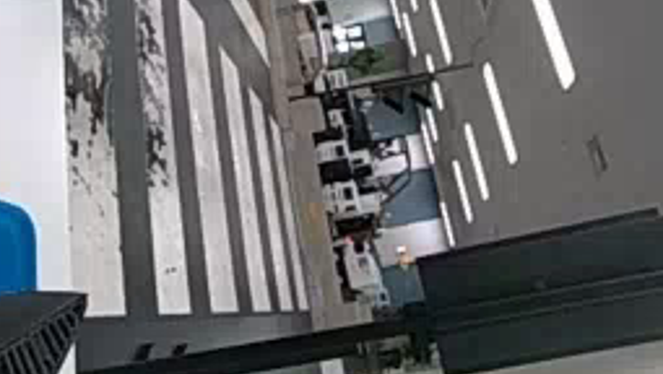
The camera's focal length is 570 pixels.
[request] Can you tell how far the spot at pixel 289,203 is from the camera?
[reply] 675 cm
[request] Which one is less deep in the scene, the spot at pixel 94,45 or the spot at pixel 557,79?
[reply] the spot at pixel 94,45
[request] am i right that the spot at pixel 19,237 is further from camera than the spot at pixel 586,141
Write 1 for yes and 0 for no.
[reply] 0
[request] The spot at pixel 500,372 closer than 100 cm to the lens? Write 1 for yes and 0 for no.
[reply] 0
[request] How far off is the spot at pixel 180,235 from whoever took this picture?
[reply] 306 cm
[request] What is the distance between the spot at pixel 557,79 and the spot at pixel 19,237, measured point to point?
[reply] 489 cm
